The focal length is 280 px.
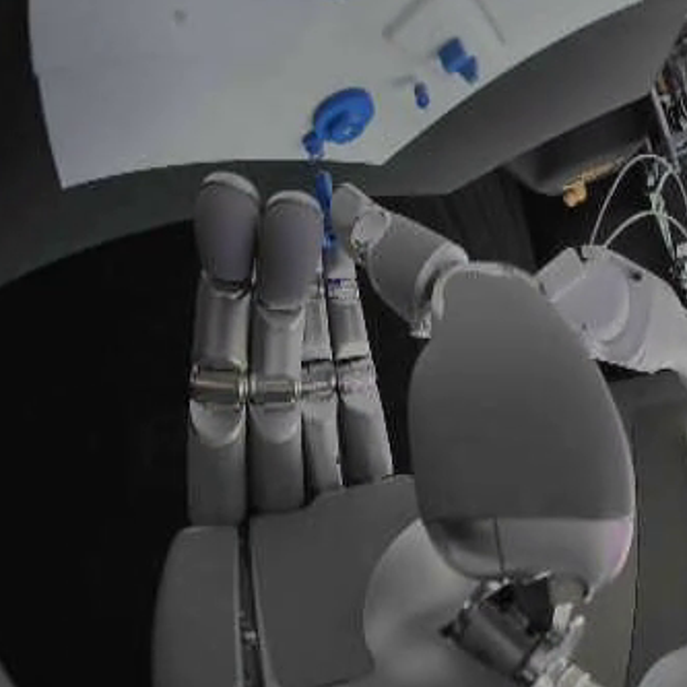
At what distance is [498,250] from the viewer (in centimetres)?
174.0

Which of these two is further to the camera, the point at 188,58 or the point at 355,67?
the point at 355,67

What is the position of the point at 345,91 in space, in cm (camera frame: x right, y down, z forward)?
(-0.4, -17.7, 20.5)

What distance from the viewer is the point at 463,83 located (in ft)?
0.753

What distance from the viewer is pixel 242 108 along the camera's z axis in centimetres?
18.4

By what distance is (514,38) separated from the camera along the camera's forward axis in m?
0.161

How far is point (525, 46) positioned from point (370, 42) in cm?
17.0

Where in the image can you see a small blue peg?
(324,194)

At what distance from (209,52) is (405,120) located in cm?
23.8

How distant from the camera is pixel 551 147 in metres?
0.916

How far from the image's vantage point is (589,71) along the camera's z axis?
8.13 inches

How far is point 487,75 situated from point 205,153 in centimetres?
30.1

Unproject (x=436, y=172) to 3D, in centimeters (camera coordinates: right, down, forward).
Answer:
(19.4, -29.7, 52.7)

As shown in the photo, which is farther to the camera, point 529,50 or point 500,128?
point 500,128

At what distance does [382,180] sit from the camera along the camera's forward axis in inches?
18.59

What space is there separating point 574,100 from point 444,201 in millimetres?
1079

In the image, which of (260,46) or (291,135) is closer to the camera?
(260,46)

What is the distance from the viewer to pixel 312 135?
245 mm
